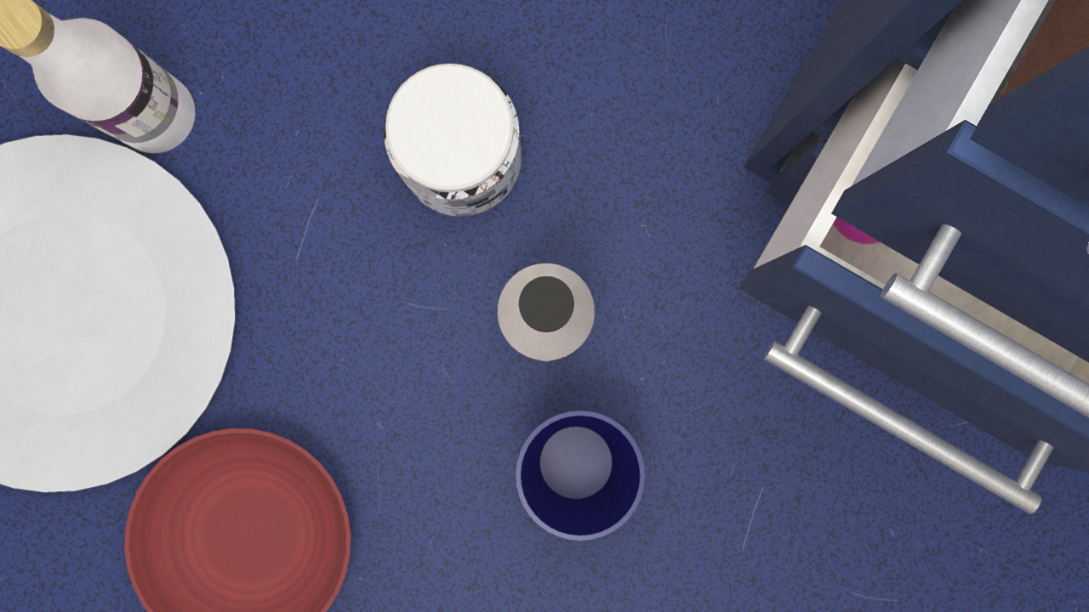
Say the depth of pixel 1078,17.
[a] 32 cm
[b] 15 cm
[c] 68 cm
a
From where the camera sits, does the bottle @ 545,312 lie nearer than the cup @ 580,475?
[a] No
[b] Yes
b
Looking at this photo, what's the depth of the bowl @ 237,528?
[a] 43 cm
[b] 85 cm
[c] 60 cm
b
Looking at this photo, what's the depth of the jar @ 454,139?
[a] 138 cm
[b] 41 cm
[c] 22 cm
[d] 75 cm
d
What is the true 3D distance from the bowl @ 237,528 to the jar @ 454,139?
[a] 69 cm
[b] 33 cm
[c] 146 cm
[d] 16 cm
b
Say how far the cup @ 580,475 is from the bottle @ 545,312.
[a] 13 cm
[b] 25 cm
b
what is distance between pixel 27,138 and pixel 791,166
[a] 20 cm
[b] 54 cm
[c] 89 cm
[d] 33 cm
b
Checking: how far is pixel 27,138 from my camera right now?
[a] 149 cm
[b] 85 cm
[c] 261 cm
b
